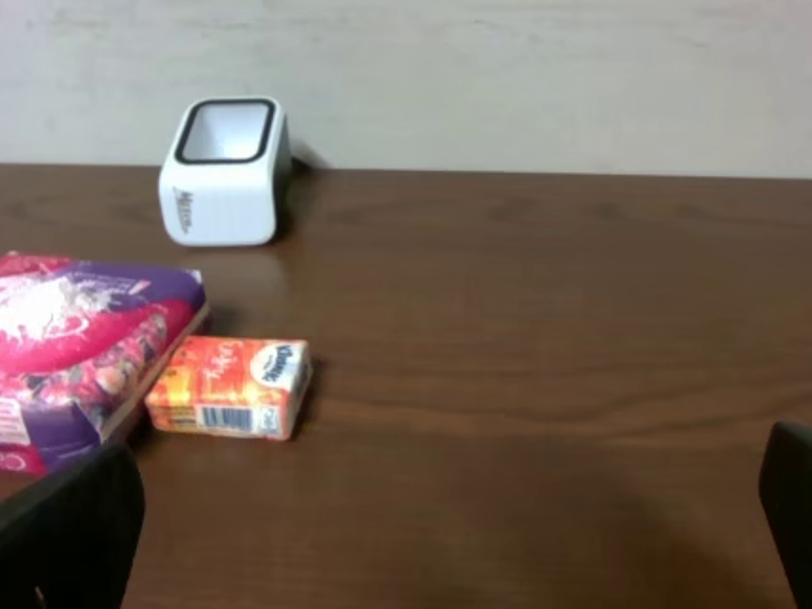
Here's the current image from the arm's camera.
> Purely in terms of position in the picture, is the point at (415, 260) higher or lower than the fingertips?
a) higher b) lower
a
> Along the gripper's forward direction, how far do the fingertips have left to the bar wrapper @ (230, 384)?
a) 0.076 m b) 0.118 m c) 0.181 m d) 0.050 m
c
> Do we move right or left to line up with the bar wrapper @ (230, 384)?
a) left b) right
a
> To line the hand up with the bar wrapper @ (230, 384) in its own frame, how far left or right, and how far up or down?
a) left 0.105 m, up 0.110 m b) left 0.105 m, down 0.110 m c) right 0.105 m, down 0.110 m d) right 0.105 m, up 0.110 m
b
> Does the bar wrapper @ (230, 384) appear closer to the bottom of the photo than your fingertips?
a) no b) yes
a
